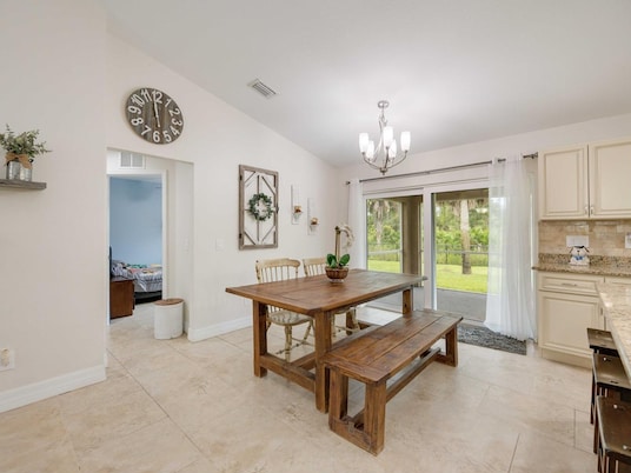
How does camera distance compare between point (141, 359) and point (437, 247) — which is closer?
point (141, 359)

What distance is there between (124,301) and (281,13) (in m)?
4.21

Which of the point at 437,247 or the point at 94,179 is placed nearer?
the point at 94,179

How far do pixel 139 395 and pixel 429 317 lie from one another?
8.21 feet

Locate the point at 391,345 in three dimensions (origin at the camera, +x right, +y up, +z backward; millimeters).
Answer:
(519, -753, -2166)

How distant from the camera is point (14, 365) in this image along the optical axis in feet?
6.95

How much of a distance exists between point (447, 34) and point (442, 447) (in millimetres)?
2857

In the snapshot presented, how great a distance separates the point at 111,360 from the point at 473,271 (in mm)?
4442

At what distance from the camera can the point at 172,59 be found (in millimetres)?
3032

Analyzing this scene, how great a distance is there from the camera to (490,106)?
325cm

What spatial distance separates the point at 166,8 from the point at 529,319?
475cm

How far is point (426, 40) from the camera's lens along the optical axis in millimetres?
2463

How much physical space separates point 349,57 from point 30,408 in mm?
3705

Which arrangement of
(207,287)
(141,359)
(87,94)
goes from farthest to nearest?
(207,287) → (141,359) → (87,94)

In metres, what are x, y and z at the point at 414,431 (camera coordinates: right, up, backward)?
(0.62, -1.23, -1.98)

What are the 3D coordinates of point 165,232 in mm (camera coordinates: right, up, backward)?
(-2032, 58, -4034)

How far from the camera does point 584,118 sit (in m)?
3.29

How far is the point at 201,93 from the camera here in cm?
346

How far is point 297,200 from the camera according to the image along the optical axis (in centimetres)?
469

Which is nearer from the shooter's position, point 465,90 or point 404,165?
point 465,90

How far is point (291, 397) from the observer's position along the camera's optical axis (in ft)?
7.67

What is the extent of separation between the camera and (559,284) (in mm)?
3016

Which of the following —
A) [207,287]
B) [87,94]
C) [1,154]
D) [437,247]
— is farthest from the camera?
[437,247]
